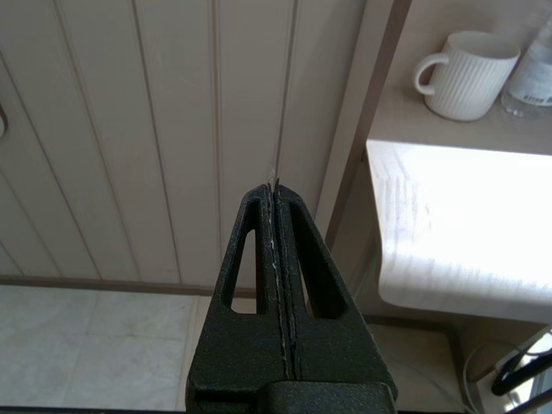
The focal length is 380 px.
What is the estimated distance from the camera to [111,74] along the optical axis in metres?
0.631

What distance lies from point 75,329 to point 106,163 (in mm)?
578

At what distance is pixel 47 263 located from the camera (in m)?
1.066

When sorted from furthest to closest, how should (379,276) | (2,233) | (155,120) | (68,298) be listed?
(68,298) → (2,233) → (155,120) → (379,276)

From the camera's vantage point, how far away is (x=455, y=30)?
0.590 metres

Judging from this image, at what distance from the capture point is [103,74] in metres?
0.631

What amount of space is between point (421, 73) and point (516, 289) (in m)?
0.313

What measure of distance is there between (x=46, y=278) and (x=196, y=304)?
48.8 cm

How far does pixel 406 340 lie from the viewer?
1156mm

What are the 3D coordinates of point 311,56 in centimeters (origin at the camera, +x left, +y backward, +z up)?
(-5.4, -60.9, 23.7)

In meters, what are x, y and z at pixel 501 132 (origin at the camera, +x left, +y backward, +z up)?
(-0.314, -0.564, 0.105)

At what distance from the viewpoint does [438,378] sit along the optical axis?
1090mm

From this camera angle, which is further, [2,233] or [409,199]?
[2,233]

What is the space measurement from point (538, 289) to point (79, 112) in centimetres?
74.9

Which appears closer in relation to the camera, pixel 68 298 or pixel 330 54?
pixel 330 54

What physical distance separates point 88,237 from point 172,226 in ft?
0.823

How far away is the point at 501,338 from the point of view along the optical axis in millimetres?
990

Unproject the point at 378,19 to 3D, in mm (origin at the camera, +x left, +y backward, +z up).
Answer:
(-113, -439, 210)

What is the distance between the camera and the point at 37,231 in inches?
37.59

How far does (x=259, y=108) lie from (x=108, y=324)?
80.2 centimetres

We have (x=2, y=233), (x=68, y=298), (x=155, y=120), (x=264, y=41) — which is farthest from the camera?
(x=68, y=298)

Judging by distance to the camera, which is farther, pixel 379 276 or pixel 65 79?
pixel 65 79

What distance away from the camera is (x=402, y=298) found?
43.3 centimetres
